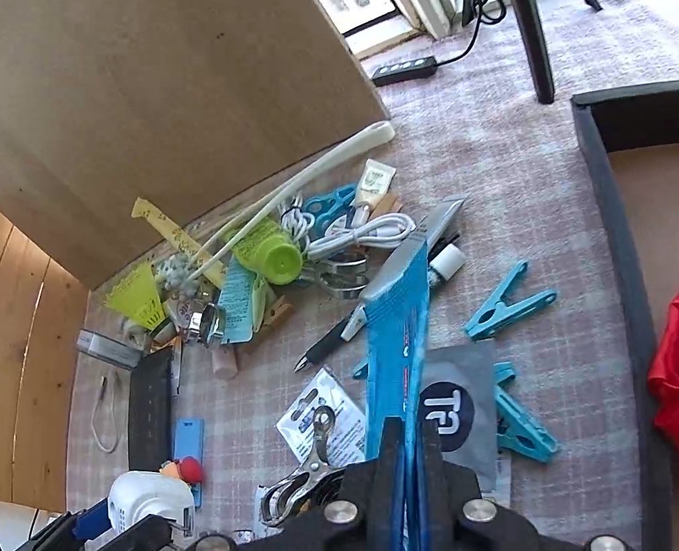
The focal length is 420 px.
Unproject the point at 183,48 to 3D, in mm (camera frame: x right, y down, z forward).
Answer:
(-145, -201, 311)

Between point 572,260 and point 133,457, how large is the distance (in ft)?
1.357

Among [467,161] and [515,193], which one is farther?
[467,161]

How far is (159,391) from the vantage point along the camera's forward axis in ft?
1.164

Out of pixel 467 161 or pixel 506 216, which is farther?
pixel 467 161

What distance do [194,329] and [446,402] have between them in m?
0.176

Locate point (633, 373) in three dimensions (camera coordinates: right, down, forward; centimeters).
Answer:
(14.7, 4.7, 16.8)

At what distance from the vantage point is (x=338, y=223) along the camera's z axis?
306mm

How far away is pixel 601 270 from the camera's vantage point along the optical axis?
20.0cm

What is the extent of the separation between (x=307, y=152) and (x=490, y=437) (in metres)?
0.307

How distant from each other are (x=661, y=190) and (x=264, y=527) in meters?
0.345

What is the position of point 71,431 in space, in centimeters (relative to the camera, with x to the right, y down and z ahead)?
(-40.8, 21.0, 49.1)

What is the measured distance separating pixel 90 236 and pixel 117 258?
53 millimetres

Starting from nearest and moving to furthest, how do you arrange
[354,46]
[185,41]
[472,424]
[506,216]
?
[472,424]
[506,216]
[185,41]
[354,46]

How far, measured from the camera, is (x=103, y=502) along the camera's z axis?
0.220 meters

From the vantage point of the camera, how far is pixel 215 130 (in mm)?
376

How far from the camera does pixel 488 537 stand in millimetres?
62

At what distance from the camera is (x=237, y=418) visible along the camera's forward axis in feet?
1.002

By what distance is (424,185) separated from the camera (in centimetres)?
29.8

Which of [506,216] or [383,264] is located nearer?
[506,216]

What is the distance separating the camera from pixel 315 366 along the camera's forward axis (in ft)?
0.929

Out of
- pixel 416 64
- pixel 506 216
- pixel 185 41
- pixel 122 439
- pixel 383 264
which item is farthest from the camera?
pixel 122 439

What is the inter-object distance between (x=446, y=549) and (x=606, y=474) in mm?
151
